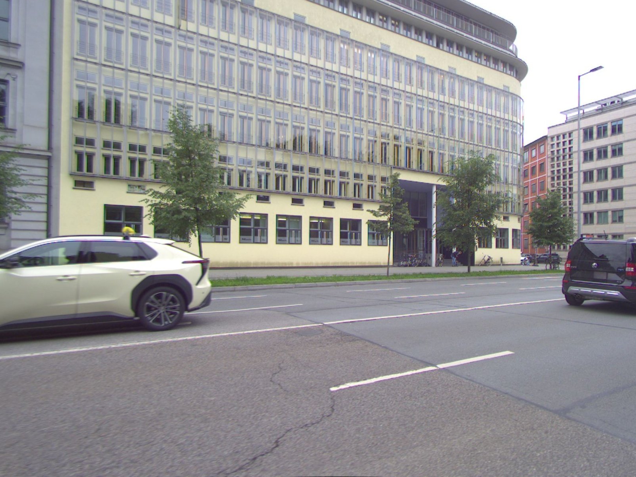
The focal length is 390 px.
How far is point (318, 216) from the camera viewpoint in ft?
93.0

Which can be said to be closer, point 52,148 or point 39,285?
point 39,285

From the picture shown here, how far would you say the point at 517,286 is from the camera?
13.5 metres

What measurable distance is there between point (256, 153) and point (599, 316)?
2214 centimetres

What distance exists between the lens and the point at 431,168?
3310cm

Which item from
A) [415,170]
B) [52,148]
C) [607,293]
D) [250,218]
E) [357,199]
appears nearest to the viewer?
[607,293]

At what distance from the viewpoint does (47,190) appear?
2111 centimetres

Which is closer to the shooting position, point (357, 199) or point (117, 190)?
point (117, 190)

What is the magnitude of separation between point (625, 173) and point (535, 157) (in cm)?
1517

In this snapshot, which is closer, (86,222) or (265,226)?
(86,222)

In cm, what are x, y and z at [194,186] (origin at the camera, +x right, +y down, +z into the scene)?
(-477, -194, 1555)

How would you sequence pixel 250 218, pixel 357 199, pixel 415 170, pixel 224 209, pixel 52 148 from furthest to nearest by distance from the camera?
pixel 415 170 → pixel 357 199 → pixel 250 218 → pixel 52 148 → pixel 224 209

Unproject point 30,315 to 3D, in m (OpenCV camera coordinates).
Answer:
(-4.23, 1.10, 6.01)

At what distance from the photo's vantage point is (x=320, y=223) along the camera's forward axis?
28302mm

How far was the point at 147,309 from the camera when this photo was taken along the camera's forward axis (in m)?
6.72

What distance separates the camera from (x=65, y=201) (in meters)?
21.3

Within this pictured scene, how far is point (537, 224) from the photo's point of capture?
90.6 ft

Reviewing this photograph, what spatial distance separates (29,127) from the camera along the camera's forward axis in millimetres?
20732

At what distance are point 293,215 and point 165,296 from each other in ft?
69.1

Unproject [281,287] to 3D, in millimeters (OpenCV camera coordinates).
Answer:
(-1408, 1819, 15307)

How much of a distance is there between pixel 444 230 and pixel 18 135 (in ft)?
76.6

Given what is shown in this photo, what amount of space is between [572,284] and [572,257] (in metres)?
0.57

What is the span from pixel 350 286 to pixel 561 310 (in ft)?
25.9
